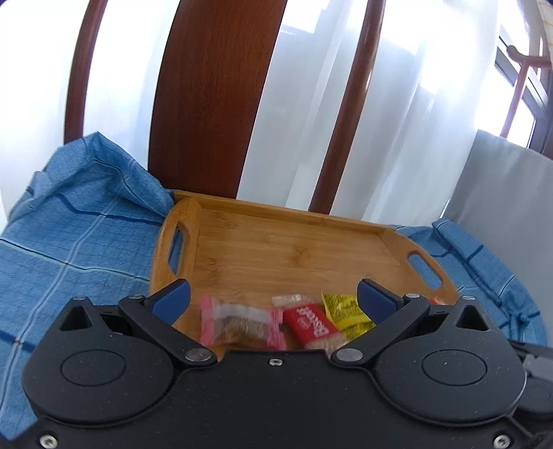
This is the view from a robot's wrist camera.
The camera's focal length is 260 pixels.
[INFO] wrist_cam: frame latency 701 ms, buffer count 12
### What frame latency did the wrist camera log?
The wrist camera logged a frame latency of 701 ms.

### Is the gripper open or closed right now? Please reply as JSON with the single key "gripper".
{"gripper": "open"}

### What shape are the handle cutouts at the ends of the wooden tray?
The handle cutouts are elongated ovals.

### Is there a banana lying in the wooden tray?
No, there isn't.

### Estimate how far from the lens point (330, 314) is. Give it in mm. Format: JSON
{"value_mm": 224}

